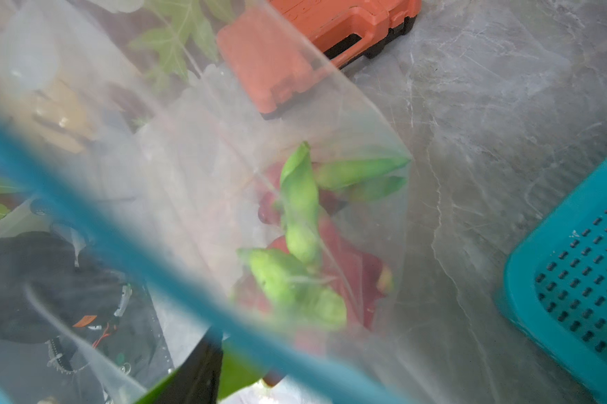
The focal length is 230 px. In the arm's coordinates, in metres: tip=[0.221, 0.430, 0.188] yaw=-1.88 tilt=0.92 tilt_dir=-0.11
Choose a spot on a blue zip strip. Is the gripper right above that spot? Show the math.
Blue zip strip: at (359, 396)
Where the gripper would land: (316, 329)
Offset right in the picture ≈ 0.029 m
Offset up in the picture ≈ -0.012 m
Picture right, in the arm's axes = (cos(yaw), sin(yaw)) = (cos(-1.88), sin(-1.88)) = (-0.304, -0.953)
Picture up, in the arm's axes = (-sin(yaw), cos(yaw)) = (0.953, -0.304)
Move = offset right × picture right + offset up × picture up = 0.029 × (-0.304, -0.953) + (-0.012) × (0.953, -0.304) = (-0.020, -0.024) m
Target = tip + move = (0.221, 0.430) + (-0.020, -0.024) = (0.201, 0.406) m
Length of the move = √((-0.020)² + (-0.024)²) = 0.031 m
Lined up (within 0.02 m)? 0.031 ≥ 0.02, so no
